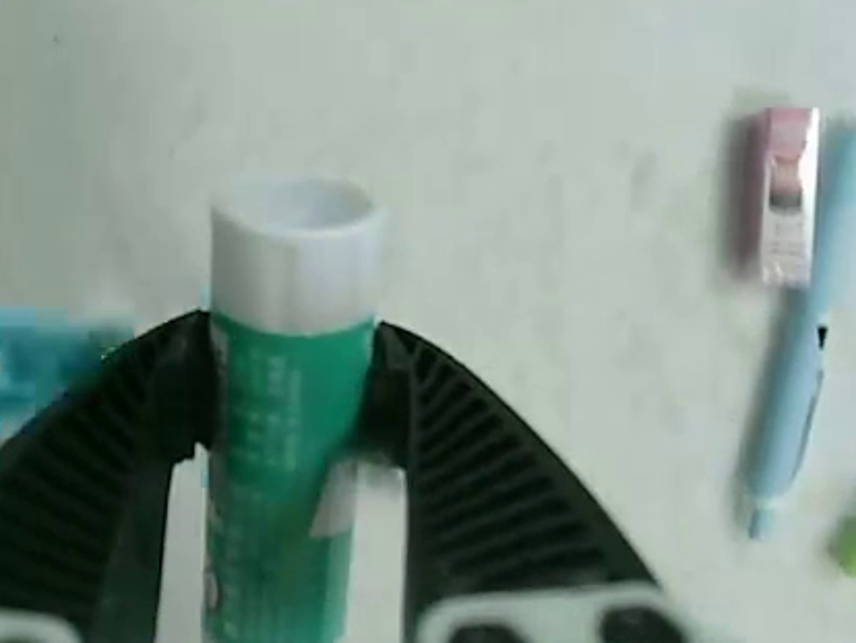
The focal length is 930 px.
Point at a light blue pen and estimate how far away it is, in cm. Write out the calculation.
Position in the image: (799, 366)
Opposite edges: (759, 537), (854, 124)
Span in the image = √((854 − 759)² + (537 − 124)²) = 424 px
Actual span ≈ 13.7 cm
Depth = focal length × actual span ÷ span in the image = 930 × 13.7 ÷ 424 = 30.0 cm
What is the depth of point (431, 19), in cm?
32.7
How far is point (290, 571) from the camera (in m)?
0.132
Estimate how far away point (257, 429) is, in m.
0.125
